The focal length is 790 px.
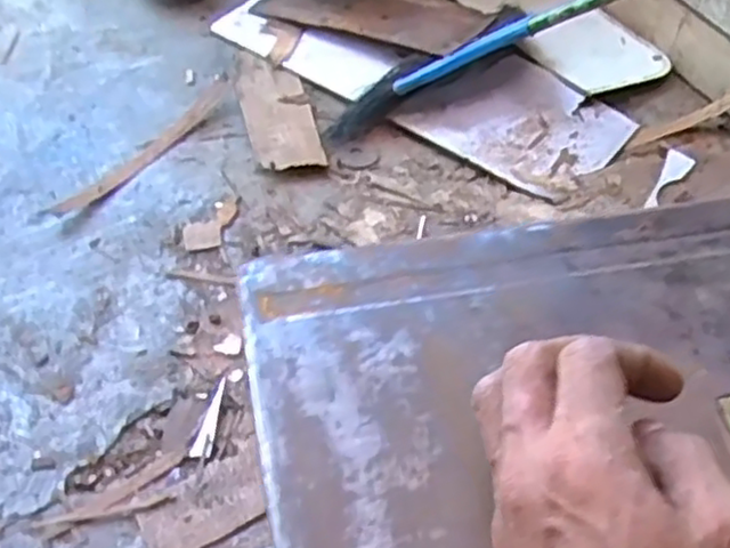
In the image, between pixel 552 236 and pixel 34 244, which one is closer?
pixel 552 236

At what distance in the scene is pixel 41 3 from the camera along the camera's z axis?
1.175m

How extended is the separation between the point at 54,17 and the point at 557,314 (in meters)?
1.029

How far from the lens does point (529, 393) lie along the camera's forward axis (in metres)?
0.281

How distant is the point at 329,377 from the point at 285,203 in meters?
0.598

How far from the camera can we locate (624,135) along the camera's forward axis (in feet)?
3.311

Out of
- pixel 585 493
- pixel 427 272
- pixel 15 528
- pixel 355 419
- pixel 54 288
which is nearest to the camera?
pixel 585 493

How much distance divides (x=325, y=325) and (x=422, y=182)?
24.00 inches

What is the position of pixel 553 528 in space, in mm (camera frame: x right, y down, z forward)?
(60, 80, 248)

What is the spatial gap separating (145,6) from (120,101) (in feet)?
0.643

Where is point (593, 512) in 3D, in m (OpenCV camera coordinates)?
(0.070, 0.073, 0.241)

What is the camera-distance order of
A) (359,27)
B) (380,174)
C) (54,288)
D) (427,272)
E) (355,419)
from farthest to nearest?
(359,27), (380,174), (54,288), (427,272), (355,419)

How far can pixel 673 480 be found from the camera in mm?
257

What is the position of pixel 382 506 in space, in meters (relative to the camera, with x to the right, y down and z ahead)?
(0.007, 0.093, 0.317)

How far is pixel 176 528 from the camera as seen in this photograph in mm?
685

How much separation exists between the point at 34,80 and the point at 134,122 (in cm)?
17.2

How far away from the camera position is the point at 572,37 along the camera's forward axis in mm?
1126

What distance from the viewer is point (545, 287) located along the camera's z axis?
38.6cm

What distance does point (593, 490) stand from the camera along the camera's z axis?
0.797 ft

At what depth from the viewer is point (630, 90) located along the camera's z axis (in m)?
1.055

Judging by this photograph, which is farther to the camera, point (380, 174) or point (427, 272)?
point (380, 174)

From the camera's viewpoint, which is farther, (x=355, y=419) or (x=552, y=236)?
(x=552, y=236)

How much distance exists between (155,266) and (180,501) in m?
0.279
